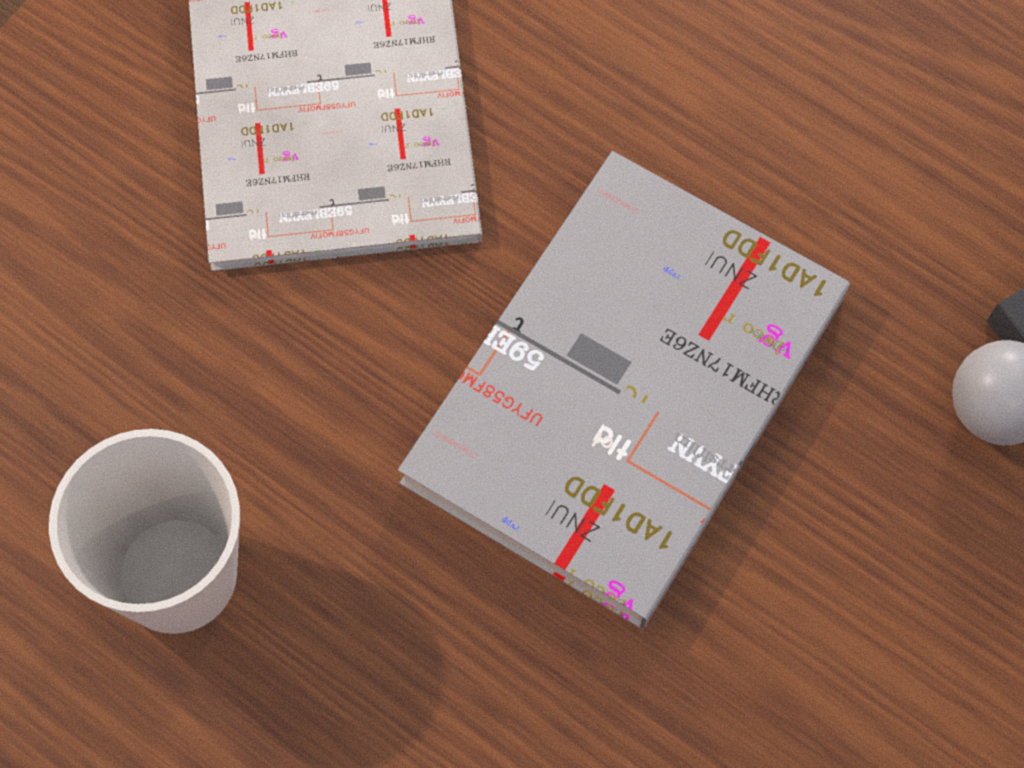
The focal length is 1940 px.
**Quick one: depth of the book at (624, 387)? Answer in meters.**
0.866 m.

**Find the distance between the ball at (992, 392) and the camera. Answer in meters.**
0.844 m.

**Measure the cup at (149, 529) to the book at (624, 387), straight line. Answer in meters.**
0.219 m.

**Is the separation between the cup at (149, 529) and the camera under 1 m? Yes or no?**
Yes.

